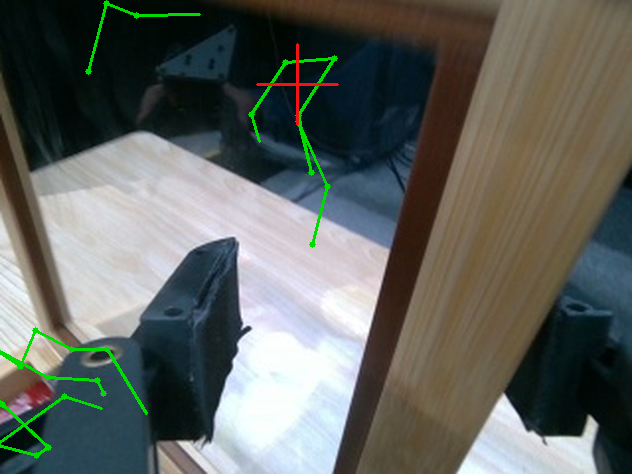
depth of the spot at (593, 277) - 1.34 metres
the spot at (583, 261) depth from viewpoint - 1.39 metres
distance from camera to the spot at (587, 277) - 1.34 metres
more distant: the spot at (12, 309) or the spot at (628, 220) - the spot at (628, 220)
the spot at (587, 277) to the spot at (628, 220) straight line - 0.43 metres
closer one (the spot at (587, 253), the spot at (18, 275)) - the spot at (18, 275)
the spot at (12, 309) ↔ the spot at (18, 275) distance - 0.04 metres
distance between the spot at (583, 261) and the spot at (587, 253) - 0.05 metres
